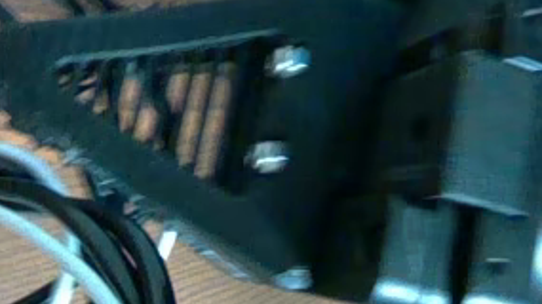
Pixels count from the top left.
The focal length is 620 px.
### What distance separates pixel 326,168 from the camera?
A. 25.8 cm
B. 12.6 cm
C. 6.1 cm
D. 3.0 cm
B

### What's the 3D distance pixel 522,124 to pixel 381,63 in centimetres?
3.0 cm

### What's the camera's distance to pixel 381,63?
A. 24.0 cm
B. 13.3 cm
C. 79.1 cm
D. 43.6 cm
B

